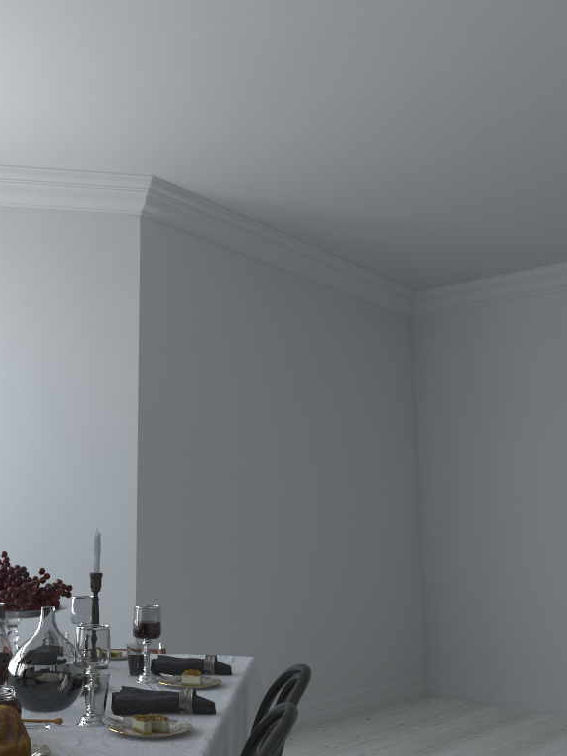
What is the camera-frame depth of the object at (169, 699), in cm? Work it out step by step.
Edge pixels: (111, 703), (213, 701)
Real span across the view ~ 25.2 cm
Span in pixels = sqrt((213 - 111)**2 + (703 - 701)**2) = 102 px
Focal length ~ 870 px
Distance from the camera = focal length * real span / span in pixels = 870 * 25.2 / 102 = 214.9 cm
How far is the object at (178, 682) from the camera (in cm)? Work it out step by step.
Edge pixels: (158, 681), (221, 682)
Real span across the view ~ 18.1 cm
Span in pixels = sqrt((221 - 158)**2 + (682 - 681)**2) = 63 px
Distance from the camera = focal length * real span / span in pixels = 870 * 18.1 / 63 = 250.0 cm
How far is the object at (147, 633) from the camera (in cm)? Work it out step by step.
Edge pixels: (149, 605), (149, 687)
Real span across the view ~ 24.1 cm
Span in pixels = 687 - 605 = 82 px
Distance from the camera = focal length * real span / span in pixels = 870 * 24.1 / 82 = 255.7 cm
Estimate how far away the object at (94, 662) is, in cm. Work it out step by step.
Edge pixels: (92, 624), (95, 726)
Real span across the view ~ 23.1 cm
Span in pixels = sqrt((95 - 92)**2 + (726 - 624)**2) = 102 px
Distance from the camera = focal length * real span / span in pixels = 870 * 23.1 / 102 = 197.0 cm
